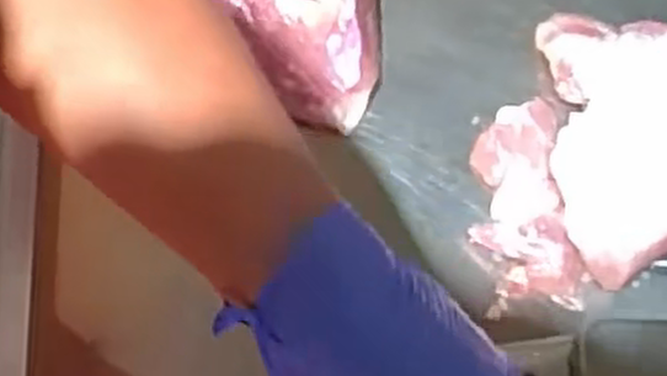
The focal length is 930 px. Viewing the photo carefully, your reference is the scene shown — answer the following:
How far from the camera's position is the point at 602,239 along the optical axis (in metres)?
0.56

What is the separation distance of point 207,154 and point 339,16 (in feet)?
1.08

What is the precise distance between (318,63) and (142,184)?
314 millimetres

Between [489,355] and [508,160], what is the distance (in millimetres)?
297

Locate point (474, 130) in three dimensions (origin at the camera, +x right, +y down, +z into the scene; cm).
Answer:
(9.4, -3.8, 62.2)

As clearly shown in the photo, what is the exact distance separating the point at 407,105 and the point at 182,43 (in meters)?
0.34

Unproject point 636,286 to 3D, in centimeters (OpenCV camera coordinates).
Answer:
(18.9, 6.2, 57.9)

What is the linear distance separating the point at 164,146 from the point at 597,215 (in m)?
0.35

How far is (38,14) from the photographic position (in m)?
0.30

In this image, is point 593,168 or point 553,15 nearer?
point 593,168

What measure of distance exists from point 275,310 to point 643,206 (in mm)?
350

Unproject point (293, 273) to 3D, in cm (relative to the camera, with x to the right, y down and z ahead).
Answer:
(-1.3, 2.7, 29.2)

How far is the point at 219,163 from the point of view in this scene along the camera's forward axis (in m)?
0.29

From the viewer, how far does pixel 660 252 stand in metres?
0.57

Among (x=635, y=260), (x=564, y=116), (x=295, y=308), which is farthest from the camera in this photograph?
(x=564, y=116)

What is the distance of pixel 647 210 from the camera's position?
56.7cm

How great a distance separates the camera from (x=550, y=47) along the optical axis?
2.106ft

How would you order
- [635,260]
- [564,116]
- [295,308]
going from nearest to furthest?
[295,308] → [635,260] → [564,116]

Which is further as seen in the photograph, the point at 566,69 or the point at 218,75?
the point at 566,69

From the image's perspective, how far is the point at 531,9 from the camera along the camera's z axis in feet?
2.20

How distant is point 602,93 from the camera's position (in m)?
0.61

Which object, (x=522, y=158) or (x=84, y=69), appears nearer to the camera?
(x=84, y=69)

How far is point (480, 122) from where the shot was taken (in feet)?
2.05
